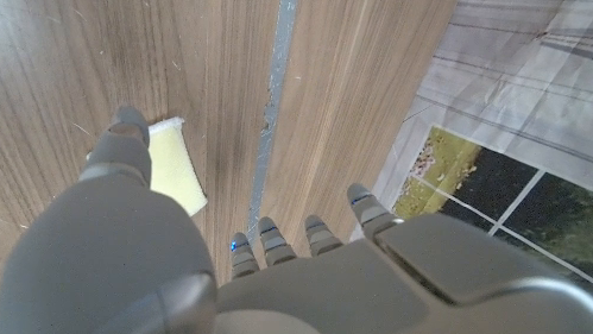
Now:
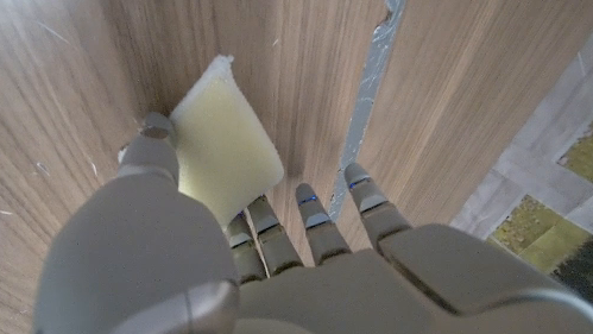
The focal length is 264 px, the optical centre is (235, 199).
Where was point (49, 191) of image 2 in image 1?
[30, 190]
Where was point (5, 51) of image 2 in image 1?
[22, 110]
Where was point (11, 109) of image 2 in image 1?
[18, 140]
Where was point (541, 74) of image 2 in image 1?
[338, 136]
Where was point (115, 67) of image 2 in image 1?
[84, 121]
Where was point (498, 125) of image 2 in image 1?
[322, 163]
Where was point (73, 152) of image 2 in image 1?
[50, 166]
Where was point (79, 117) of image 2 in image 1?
[58, 146]
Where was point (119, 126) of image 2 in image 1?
[82, 152]
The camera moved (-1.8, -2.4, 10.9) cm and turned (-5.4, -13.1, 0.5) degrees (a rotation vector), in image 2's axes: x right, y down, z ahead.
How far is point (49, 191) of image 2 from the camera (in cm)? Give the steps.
Same point in image 1: (30, 190)
Lens distortion: small
With the camera's turn undone = (30, 190) rotated by (5.4, 13.1, -0.5) degrees = (112, 169)
Disparity in x = 112 - 49 = 63 px
Pixels from centre = 112 - 235 = -123 px
Depth = (focal length * move right - pixels from centre * move ahead) / disparity = (264 * (-1.8) - (-123) * 10.9) / 63 = (-475.2 - (-1340.7)) / 63 = 865.5 / 63 = 13.7 cm
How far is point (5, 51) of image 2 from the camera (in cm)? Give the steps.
Same point in image 1: (22, 110)
Lens distortion: small, but non-square pixels can throw off triangulation
Estimated depth: about 9.9 cm
